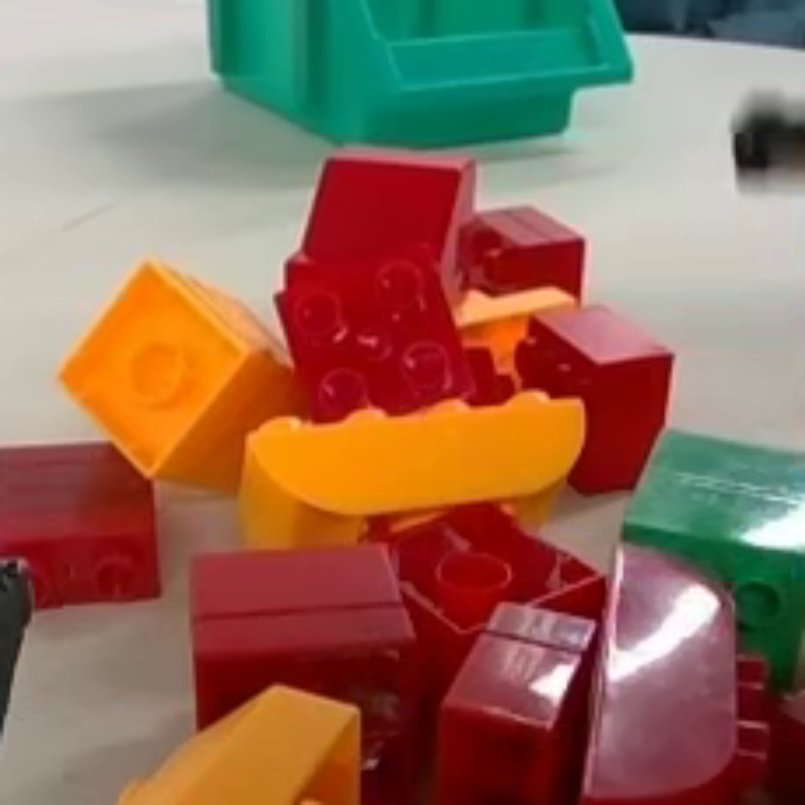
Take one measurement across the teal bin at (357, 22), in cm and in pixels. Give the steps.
Real size ≈ 18.0 cm
Opposite edges: (211, 22), (617, 22)
Size in pixels = 617 − 211 = 406 px
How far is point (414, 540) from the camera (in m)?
0.24
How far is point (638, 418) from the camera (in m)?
0.30
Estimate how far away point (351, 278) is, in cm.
25.4
